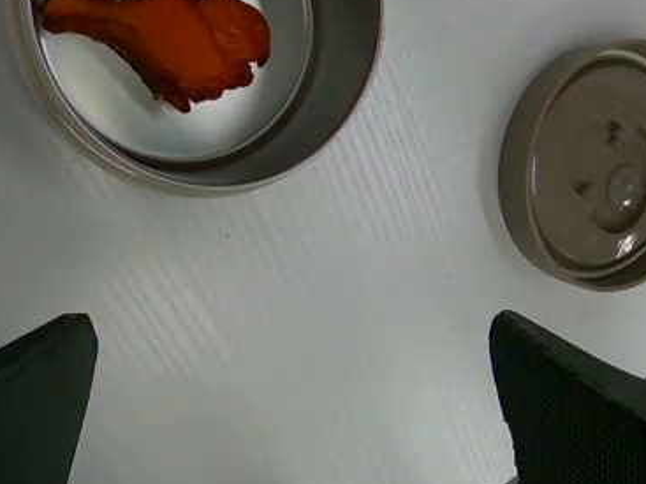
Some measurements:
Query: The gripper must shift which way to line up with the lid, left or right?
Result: Right
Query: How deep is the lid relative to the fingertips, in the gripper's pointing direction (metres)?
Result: Approx. 0.163 m
